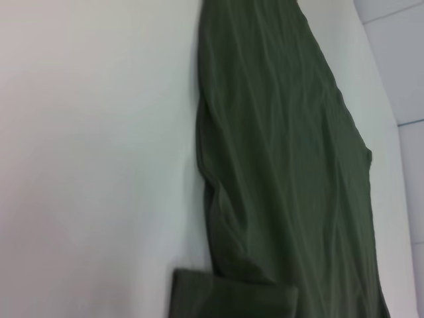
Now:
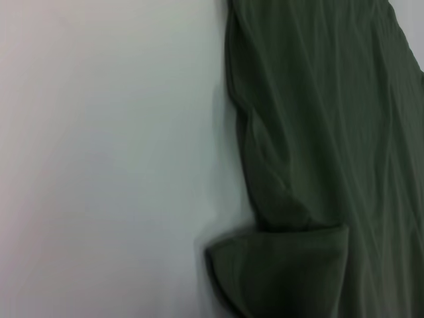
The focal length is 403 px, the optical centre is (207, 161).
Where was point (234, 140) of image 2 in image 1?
[201, 208]
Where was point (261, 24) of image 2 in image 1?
[227, 109]
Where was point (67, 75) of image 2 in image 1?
[66, 152]
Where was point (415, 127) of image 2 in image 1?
[361, 199]
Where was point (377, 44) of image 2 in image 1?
[327, 125]
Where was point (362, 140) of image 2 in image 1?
[312, 210]
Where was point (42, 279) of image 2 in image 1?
out of view
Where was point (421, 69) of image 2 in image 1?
[367, 147]
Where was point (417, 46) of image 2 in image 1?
[362, 126]
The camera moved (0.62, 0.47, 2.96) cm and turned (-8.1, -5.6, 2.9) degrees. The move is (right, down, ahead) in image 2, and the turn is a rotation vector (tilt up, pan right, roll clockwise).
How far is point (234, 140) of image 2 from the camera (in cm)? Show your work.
In image 1: (201, 208)
Lens distortion: small
With the camera's turn undone = (201, 208) rotated by (8.1, 5.6, -2.9) degrees = (241, 150)
Disparity in y = 150 − 140 = 10 px
Pixels from centre = 150 − 161 = -11 px
Depth = (focal length × move down − pixels from centre × move ahead) ÷ disparity = (403 × 0.47 − (-11) × 2.96) ÷ 10 = (189.41 − (-32.56)) ÷ 10 = 221.97 ÷ 10 = 22.2 cm
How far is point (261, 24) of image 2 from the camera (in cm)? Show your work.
In image 1: (227, 109)
Lens distortion: small
With the camera's turn undone = (227, 109) rotated by (8.1, 5.6, -2.9) degrees = (264, 47)
Disparity in y = 47 − 24 = 23 px
Pixels from centre = 47 − 161 = -114 px
Depth = (focal length × move down − pixels from centre × move ahead) ÷ disparity = (403 × 0.47 − (-114) × 2.96) ÷ 23 = (189.41 − (-337.44)) ÷ 23 = 526.85 ÷ 23 = 22.9 cm
